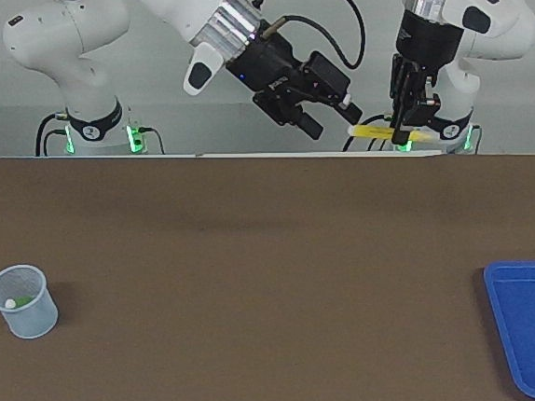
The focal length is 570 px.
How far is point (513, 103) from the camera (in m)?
1.948
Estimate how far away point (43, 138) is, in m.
1.444
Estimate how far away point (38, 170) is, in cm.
120.8
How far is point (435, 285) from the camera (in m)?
1.056
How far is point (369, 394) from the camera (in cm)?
93.2
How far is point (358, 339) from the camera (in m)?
0.991
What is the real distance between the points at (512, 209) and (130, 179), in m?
0.789
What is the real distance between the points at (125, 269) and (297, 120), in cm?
46.7
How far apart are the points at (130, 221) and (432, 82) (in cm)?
66.2
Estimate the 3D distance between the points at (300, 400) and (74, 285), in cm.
46.2
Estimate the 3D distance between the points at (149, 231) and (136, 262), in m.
0.075
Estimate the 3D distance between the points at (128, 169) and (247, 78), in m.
0.585
